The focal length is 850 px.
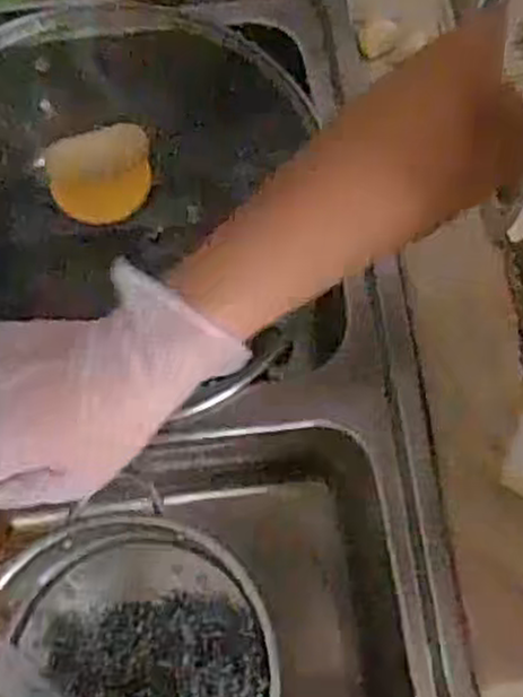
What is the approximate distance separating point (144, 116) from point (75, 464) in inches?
12.64

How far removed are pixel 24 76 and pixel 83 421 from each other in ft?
1.098

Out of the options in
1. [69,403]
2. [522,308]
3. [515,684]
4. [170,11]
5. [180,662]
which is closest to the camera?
[69,403]

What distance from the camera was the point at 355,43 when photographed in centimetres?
62.5

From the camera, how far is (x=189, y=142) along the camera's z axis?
2.092 feet

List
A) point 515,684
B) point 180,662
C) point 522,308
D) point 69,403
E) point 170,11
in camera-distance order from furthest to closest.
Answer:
point 170,11, point 522,308, point 515,684, point 180,662, point 69,403

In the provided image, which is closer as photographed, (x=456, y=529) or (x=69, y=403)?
(x=69, y=403)

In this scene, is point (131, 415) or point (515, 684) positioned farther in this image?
point (515, 684)

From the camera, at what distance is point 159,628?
465 mm

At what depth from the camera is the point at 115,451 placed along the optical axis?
1.343 ft

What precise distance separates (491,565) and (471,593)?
0.073 feet

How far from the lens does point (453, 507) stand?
55.4 centimetres

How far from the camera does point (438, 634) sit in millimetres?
528

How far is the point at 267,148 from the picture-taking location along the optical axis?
0.643 m

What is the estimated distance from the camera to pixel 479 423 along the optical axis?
567 millimetres

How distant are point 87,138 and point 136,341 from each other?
0.661 ft

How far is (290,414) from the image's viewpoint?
56.0cm

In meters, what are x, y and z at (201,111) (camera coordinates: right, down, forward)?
(-0.045, -0.181, 0.635)

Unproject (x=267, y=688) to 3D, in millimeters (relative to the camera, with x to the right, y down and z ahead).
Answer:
(4, 170, 436)

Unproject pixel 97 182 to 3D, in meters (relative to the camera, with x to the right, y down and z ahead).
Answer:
(-0.105, -0.108, 0.544)

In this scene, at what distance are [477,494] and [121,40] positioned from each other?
0.418 metres

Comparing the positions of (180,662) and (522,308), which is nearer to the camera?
(180,662)

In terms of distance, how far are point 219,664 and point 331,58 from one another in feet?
1.405
